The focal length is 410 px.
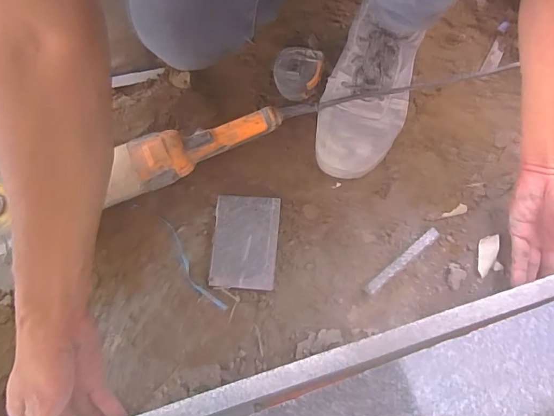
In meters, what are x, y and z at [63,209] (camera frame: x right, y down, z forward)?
(-0.183, 0.001, 0.366)

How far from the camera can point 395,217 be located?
21.42 inches

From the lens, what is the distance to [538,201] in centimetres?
45.5

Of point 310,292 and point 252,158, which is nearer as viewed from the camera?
point 310,292

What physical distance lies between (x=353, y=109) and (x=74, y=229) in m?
0.355

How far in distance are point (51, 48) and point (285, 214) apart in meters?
0.324

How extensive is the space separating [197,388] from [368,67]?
44.1cm

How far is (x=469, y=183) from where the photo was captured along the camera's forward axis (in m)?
0.543

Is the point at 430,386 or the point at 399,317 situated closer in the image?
the point at 430,386

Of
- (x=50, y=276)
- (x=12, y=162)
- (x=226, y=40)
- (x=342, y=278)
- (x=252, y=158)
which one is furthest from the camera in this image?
(x=252, y=158)

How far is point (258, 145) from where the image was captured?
0.588 metres

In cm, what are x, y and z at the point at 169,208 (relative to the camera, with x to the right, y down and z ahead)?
(-14.3, 0.0, 56.3)

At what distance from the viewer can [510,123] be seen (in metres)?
0.569

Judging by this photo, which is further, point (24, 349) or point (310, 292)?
point (310, 292)

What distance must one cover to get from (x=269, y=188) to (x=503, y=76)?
39.0 cm

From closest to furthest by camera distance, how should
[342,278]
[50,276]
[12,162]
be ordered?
[12,162]
[50,276]
[342,278]

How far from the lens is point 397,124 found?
55.0 cm

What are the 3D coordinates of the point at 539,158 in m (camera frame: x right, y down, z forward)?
(0.295, -0.055, 0.441)

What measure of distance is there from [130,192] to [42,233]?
17.0 cm

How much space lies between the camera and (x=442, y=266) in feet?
1.669

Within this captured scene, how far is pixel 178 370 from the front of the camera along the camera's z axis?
49.3 cm

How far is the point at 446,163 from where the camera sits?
559mm

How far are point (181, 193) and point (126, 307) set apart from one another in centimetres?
16.1
